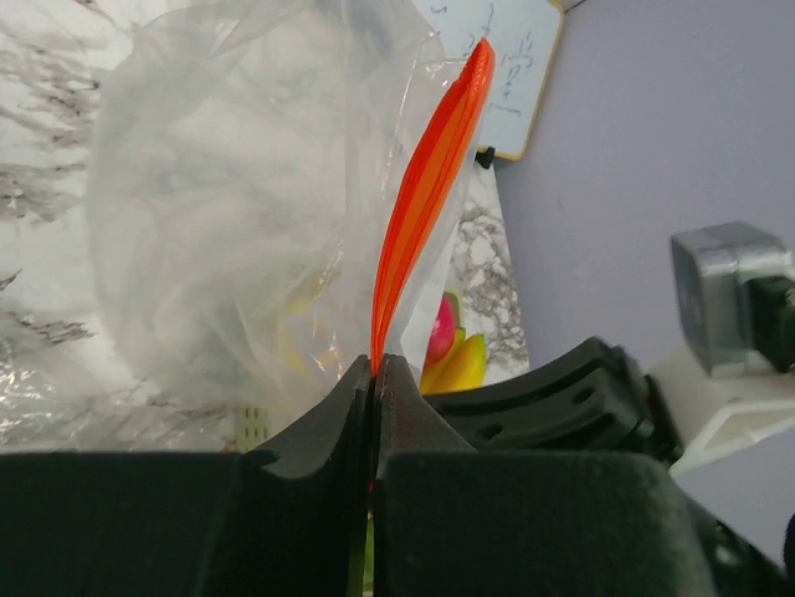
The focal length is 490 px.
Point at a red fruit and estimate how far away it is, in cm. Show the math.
Position in the image: (442, 335)
Edge pixels: (436, 361), (450, 303)
Span in pixels = √((450 - 436)² + (361 - 303)²) = 60 px
Real span ≈ 5.1 cm
Depth = focal length · real span / span in pixels = 490 · 5.1 / 60 = 41.6 cm
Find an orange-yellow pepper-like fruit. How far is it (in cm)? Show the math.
Position in the image: (465, 370)
Edge pixels: (449, 360), (482, 380)
Span in pixels = √((482 - 449)² + (380 - 360)²) = 39 px
Real span ≈ 3.4 cm
Depth = focal length · real span / span in pixels = 490 · 3.4 / 39 = 42.7 cm
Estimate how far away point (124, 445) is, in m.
0.34
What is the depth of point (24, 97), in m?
0.33
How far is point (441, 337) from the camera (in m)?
0.41
